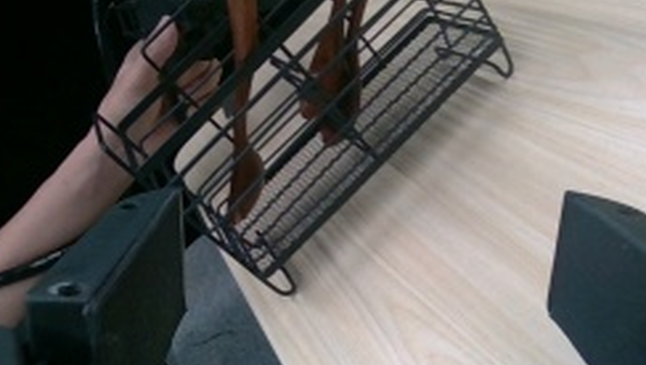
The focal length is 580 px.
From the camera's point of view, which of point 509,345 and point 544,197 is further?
point 544,197

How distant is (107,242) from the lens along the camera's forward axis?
3.17 inches

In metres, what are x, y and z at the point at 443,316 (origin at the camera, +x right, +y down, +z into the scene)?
(0.059, 0.066, 0.284)

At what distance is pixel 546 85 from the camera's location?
13.22 inches

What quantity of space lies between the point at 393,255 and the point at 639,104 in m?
0.148

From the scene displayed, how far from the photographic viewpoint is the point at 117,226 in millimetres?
86

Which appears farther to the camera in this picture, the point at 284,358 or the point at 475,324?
the point at 284,358

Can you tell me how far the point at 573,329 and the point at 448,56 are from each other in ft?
1.088

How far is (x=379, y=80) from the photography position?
0.447 meters

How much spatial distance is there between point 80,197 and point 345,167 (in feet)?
0.694

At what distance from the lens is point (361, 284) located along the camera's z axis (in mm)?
329

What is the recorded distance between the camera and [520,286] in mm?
268

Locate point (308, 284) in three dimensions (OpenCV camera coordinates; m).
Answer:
(-0.009, 0.063, 0.356)

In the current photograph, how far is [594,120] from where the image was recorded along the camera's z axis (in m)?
0.300

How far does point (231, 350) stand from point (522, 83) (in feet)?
3.769

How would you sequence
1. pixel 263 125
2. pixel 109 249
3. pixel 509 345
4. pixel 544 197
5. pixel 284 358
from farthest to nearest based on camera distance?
pixel 263 125
pixel 284 358
pixel 544 197
pixel 509 345
pixel 109 249

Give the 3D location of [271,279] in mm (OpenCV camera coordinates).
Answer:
(-34, 64, 379)

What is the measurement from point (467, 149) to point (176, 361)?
1283 millimetres

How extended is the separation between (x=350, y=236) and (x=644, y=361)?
28.2cm

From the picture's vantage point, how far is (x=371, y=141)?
0.406 m

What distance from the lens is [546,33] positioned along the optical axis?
36.3 cm

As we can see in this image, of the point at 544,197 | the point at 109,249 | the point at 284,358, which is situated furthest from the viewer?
the point at 284,358

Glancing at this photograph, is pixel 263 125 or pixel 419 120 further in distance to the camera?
pixel 263 125
